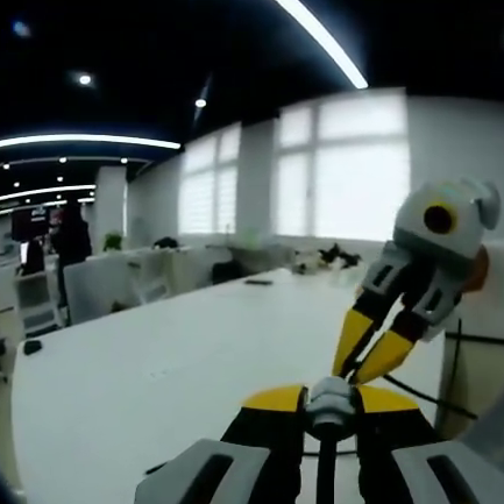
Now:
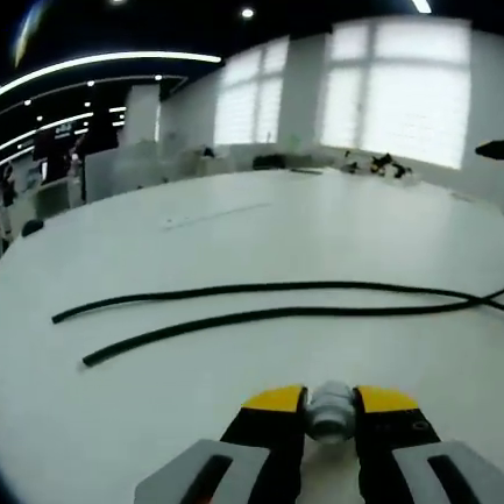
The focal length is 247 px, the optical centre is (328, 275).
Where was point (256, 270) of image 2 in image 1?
[218, 428]
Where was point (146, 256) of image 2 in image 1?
[149, 414]
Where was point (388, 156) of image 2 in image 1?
[336, 247]
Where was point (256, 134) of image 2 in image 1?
[216, 224]
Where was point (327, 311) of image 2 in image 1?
hidden
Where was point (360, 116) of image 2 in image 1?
[309, 203]
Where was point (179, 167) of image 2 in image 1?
[148, 265]
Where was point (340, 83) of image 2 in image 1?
[290, 170]
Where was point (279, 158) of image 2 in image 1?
[237, 264]
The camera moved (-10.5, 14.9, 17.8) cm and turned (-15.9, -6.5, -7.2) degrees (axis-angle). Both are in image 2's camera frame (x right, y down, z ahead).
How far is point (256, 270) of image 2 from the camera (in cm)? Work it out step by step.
Same point in image 1: (218, 428)
Lens distortion: too large to triangulate
Depth ~ 25.4 cm
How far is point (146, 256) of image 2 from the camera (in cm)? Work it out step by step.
Same point in image 1: (149, 414)
Lens distortion: too large to triangulate
Depth ~ 25.3 cm
